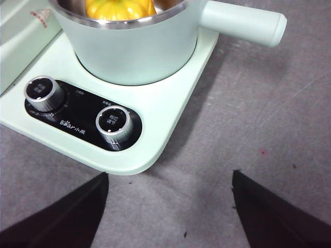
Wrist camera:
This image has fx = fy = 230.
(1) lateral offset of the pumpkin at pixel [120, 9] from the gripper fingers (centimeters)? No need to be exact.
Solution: 5 centimeters left.
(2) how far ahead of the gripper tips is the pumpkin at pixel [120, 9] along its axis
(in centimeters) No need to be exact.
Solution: 17 centimeters.
